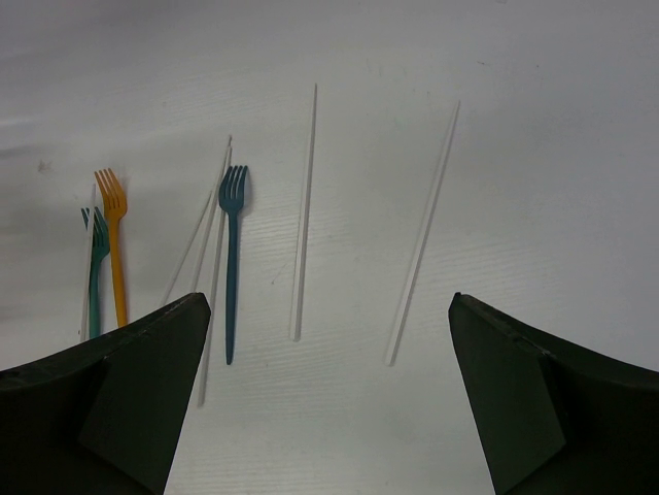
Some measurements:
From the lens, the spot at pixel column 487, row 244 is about 32.7 centimetres away.
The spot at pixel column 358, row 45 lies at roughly 37.6 centimetres from the camera.
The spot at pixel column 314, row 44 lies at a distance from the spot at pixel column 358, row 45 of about 4.2 centimetres.
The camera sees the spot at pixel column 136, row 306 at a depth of 36.6 centimetres.
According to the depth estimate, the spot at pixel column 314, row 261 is 34.7 centimetres from the camera.
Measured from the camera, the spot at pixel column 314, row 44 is 38.4 centimetres away.
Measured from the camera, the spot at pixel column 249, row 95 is 38.5 centimetres away.
